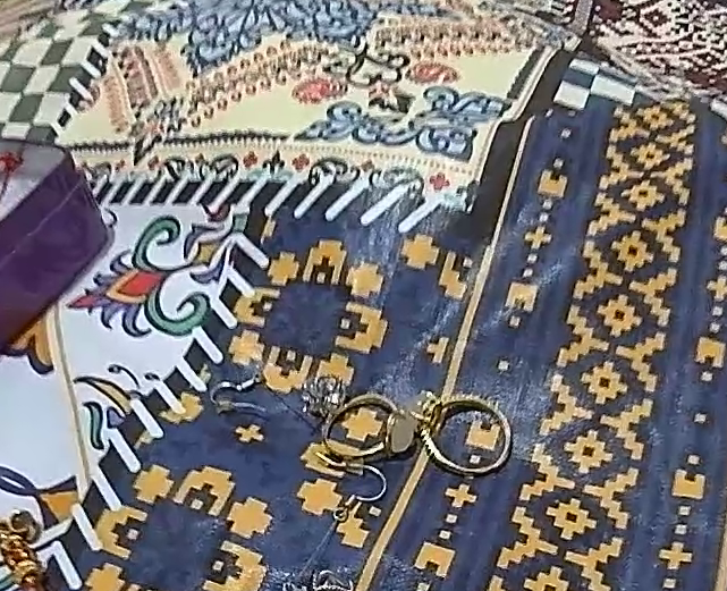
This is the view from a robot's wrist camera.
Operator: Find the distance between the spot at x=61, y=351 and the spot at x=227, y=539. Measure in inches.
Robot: 3
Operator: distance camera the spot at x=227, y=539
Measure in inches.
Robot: 5
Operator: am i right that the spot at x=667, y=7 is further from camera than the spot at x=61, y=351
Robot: yep
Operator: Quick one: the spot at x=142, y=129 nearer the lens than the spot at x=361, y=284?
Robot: nope
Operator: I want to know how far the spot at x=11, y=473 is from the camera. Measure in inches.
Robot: 6
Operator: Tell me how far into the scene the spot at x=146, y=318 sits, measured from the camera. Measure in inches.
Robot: 8
